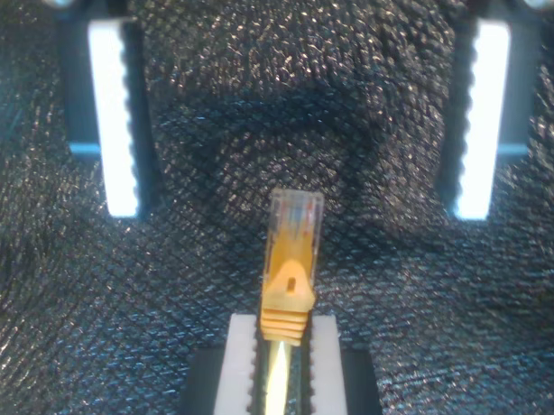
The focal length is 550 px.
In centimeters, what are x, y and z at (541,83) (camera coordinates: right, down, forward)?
(19.3, -9.0, 39.9)

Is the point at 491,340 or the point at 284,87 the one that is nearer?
the point at 491,340

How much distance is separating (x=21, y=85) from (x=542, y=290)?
413 millimetres

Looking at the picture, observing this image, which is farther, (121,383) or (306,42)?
(306,42)

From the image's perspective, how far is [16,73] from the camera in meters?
0.437

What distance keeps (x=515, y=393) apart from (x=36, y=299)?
1.108ft

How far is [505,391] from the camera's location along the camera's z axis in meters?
0.359

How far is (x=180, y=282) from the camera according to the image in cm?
39.6

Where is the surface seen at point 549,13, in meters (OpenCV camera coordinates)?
(0.203, -0.145, 0.409)

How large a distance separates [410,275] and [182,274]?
16.1cm

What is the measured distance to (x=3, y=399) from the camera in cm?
39.5

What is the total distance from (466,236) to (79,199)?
0.282 m

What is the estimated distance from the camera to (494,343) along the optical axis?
0.367 meters

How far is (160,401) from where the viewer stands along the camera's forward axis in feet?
1.244

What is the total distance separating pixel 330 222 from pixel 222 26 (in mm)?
173

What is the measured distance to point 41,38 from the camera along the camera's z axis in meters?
0.440

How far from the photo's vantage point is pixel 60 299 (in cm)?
40.3

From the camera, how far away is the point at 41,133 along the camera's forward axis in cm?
42.5

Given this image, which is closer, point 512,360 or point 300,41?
point 512,360

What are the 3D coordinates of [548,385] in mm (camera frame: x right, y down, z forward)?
(177, 117, 358)

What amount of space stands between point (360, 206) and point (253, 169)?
83 mm
